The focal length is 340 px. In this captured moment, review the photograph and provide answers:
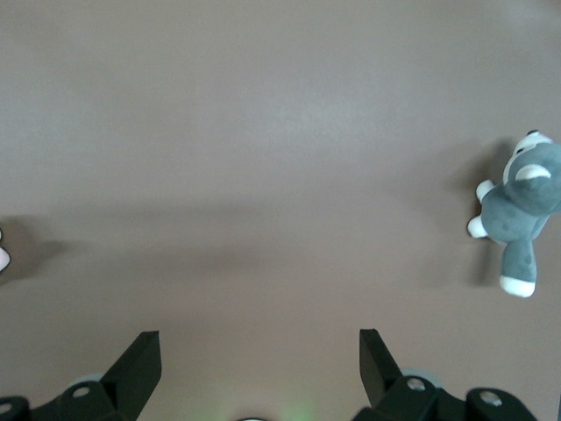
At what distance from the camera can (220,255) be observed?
25.85 inches

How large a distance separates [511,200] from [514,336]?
1.093ft

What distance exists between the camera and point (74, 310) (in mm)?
664

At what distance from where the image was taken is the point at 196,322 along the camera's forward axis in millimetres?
678

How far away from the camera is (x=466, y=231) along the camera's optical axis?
0.67m

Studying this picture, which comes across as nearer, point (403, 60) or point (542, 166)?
point (542, 166)

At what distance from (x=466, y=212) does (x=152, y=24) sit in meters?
0.68

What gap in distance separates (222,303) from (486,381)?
0.59 meters

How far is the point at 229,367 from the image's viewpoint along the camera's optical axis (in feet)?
2.29

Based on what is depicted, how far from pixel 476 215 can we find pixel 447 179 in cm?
9.6

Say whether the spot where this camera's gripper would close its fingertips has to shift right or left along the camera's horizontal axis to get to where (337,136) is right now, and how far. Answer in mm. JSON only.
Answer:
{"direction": "right", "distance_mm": 111}

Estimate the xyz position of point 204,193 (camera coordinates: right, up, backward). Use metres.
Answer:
(-0.146, 0.035, -0.635)

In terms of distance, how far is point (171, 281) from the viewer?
66.2 cm

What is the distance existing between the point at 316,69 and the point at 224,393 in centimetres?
66.9

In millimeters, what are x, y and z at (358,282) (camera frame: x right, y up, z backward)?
(152, -142, -677)

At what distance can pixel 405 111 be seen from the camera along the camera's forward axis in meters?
0.62

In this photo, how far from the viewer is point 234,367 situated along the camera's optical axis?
698 mm

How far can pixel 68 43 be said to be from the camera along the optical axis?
0.58 m

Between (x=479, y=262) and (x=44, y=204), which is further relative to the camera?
(x=479, y=262)

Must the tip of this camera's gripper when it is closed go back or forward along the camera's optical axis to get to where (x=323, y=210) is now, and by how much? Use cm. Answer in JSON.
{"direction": "forward", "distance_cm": 48.6}

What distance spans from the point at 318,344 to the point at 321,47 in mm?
572

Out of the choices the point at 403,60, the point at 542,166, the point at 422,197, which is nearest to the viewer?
the point at 542,166

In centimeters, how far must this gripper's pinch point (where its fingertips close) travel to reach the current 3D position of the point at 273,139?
49.8

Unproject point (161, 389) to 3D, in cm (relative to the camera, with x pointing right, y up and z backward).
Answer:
(-25.2, -37.1, -70.1)

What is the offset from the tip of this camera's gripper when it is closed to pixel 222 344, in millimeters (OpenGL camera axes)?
(-112, -210, -525)

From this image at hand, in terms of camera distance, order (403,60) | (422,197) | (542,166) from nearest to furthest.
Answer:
(542,166), (403,60), (422,197)

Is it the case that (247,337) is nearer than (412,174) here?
No
